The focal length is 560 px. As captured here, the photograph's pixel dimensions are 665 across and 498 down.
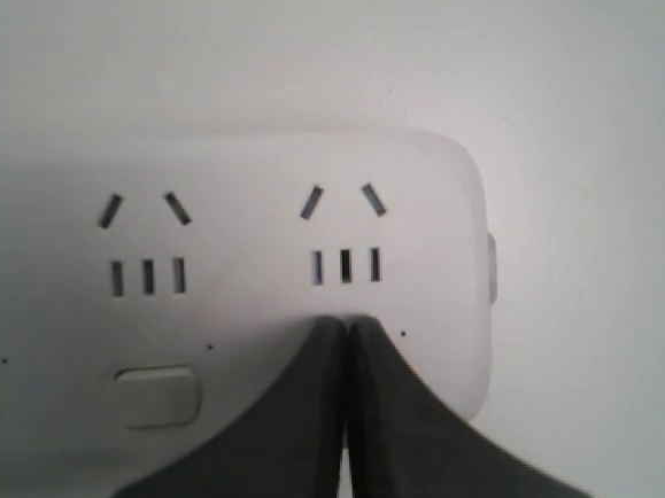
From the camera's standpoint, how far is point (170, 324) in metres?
0.11

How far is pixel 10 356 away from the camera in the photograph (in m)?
0.11

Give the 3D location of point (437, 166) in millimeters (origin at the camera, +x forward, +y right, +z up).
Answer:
(118, 22, 17)

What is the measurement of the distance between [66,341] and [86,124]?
45 millimetres

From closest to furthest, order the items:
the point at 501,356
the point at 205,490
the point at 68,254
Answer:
the point at 205,490 < the point at 68,254 < the point at 501,356

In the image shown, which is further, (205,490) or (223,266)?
(223,266)

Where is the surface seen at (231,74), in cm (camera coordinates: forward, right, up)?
(12.3, -2.2, 3.8)

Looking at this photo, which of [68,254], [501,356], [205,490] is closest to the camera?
[205,490]

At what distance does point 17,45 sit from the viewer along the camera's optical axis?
0.12m

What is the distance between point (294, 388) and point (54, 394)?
0.182 feet

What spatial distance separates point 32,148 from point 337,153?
60 mm

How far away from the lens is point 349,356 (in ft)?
0.35

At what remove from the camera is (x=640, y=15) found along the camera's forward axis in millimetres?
131

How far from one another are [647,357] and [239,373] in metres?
0.10

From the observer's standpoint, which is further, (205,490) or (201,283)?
(201,283)

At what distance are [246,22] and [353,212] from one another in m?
0.05

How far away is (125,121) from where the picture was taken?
0.12m

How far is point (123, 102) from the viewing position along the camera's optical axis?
0.399ft

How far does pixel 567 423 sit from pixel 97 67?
134mm

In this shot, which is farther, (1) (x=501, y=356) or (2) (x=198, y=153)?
(1) (x=501, y=356)

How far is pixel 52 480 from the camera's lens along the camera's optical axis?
11.5 cm

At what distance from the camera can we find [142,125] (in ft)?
0.40

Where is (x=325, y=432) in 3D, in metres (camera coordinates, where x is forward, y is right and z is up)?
(0.077, -0.001, -0.024)
